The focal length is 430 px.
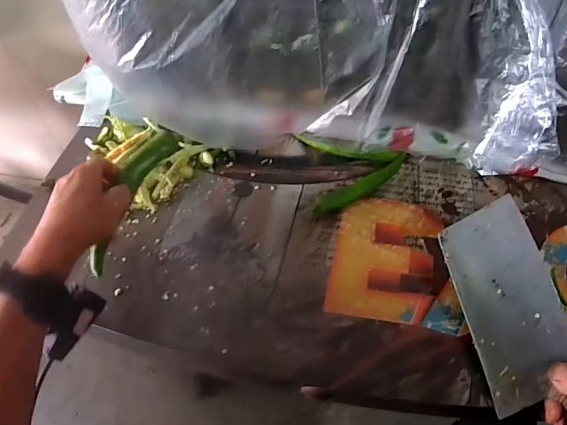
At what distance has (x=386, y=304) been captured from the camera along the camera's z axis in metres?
0.38

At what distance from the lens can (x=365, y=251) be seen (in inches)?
16.18

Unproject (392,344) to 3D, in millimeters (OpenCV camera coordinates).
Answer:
(98, 114, 354)

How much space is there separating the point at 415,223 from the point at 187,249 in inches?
9.30

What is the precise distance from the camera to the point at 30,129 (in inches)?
51.71

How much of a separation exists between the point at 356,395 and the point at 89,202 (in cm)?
27.5

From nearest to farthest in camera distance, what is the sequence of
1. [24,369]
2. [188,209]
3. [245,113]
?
[24,369]
[188,209]
[245,113]

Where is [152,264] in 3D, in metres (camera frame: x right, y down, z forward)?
(-0.132, 0.054, 0.419)

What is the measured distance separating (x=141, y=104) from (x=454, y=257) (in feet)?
1.32

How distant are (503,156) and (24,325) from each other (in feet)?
1.50

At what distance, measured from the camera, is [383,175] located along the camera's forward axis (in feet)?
1.52

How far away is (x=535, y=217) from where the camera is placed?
420mm

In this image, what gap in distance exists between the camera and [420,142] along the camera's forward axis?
463mm

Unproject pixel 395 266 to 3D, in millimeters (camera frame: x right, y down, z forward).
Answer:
(108, 52, 398)

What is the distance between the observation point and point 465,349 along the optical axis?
0.34 m

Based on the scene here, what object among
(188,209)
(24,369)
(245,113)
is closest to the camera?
(24,369)

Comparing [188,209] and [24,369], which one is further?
[188,209]

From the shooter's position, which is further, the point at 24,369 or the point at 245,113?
the point at 245,113

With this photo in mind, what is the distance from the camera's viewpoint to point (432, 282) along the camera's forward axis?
0.39 metres

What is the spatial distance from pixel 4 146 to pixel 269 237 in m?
1.43

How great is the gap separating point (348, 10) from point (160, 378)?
1029 millimetres

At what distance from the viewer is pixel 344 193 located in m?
0.46
